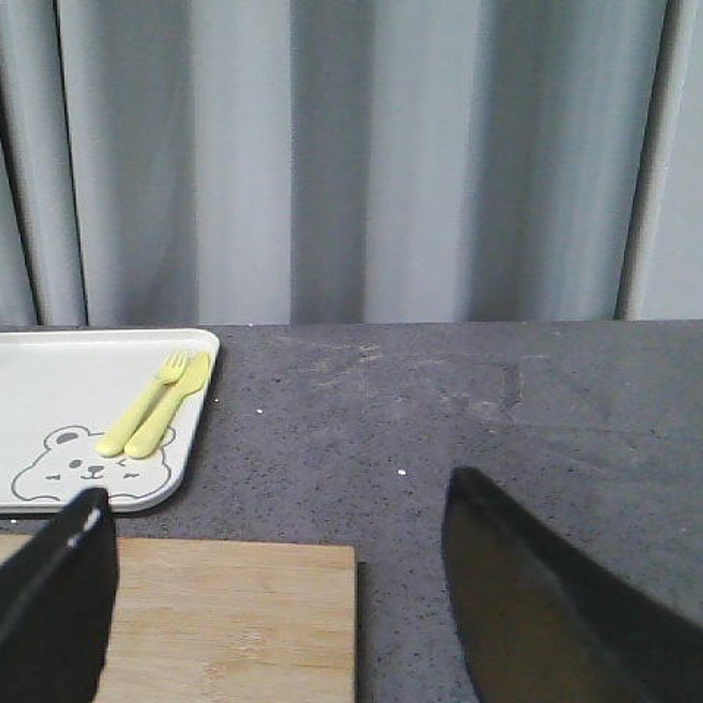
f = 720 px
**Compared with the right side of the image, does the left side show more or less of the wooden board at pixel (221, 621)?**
More

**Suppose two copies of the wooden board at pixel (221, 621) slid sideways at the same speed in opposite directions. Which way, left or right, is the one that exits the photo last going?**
Right

